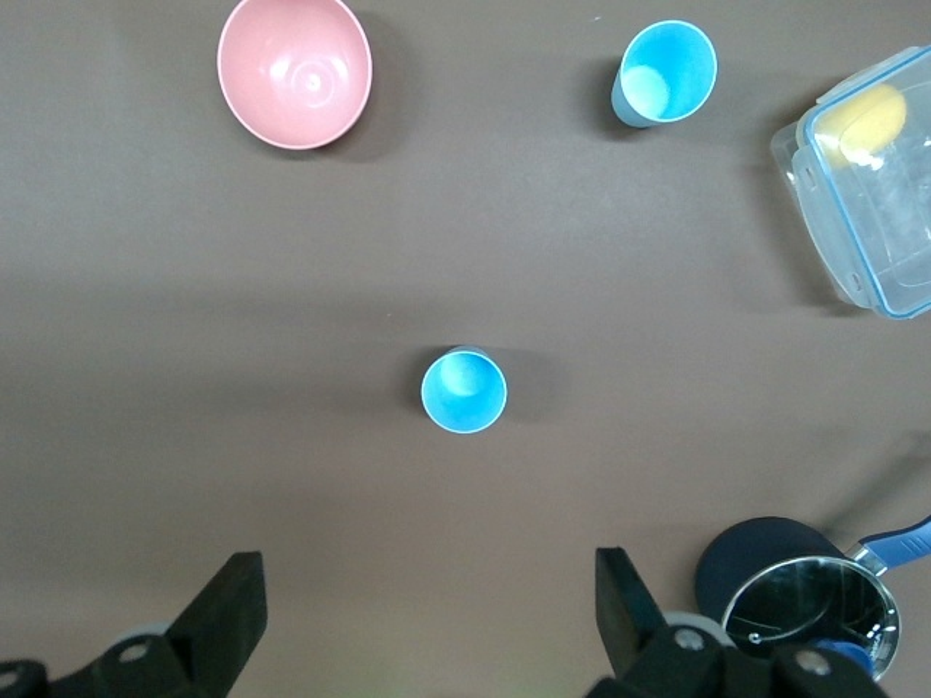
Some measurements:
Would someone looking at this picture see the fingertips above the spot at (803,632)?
Yes.

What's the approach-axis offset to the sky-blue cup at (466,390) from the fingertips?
About 42.6 cm along the axis.

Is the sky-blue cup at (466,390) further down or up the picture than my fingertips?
In the picture, the sky-blue cup at (466,390) appears further up.

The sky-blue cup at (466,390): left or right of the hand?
Right, I think.

